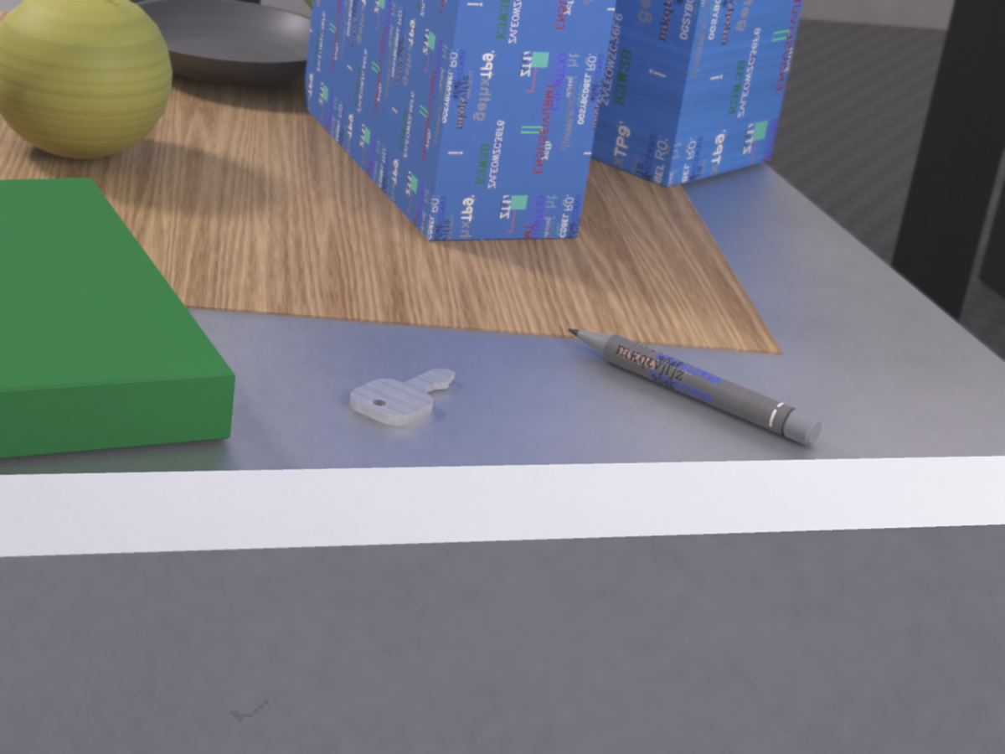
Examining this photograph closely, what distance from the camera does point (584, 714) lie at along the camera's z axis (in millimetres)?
256

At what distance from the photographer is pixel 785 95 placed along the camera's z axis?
377.4 cm

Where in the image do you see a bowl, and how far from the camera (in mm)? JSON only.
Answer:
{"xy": [231, 40], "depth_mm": 854}

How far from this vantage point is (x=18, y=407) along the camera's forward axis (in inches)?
18.74

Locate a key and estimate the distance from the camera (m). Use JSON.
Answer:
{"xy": [399, 397], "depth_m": 0.541}

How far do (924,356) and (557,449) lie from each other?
0.547 feet

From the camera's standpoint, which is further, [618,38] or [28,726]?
[618,38]

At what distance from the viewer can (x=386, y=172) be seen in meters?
0.70

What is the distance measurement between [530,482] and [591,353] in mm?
344

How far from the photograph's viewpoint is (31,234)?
1.862 feet

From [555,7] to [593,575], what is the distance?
42.8 centimetres

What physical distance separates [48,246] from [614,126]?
0.28m

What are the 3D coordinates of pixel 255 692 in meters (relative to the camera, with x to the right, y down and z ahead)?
(-0.032, 0.041, 0.238)

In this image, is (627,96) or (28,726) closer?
(28,726)

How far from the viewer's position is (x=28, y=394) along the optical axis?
0.48m

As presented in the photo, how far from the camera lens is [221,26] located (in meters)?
0.86

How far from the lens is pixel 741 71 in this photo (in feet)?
2.52

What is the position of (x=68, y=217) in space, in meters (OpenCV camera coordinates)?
(-0.137, -0.050, 0.585)

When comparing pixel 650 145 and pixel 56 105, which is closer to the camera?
pixel 56 105
